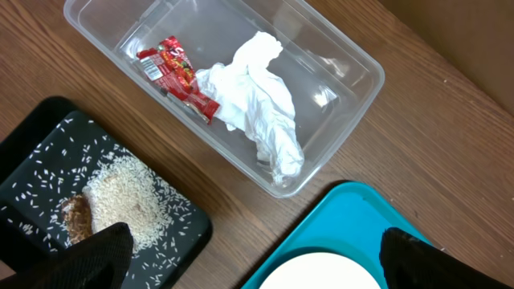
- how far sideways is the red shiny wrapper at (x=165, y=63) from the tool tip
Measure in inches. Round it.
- left by 5 inches
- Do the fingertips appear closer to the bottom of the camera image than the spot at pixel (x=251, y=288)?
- no
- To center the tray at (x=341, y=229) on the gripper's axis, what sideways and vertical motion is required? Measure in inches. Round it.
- right by 5 inches and down by 8 inches
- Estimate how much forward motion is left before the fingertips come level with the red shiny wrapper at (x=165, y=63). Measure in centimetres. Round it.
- 29 centimetres
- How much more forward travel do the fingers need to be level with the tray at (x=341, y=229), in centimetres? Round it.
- 21 centimetres
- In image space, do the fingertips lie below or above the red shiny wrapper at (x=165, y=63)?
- below
